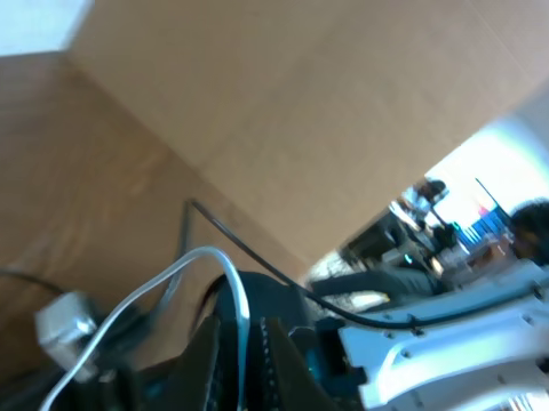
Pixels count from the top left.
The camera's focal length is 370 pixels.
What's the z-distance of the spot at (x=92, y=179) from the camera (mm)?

608 millimeters

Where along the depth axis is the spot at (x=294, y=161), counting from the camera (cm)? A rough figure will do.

89 centimeters

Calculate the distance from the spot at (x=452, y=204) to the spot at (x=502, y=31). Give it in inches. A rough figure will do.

100 inches

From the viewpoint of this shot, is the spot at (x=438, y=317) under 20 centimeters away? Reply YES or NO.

NO

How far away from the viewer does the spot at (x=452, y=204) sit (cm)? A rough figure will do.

307 centimeters

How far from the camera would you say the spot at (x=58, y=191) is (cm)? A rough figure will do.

53 centimeters

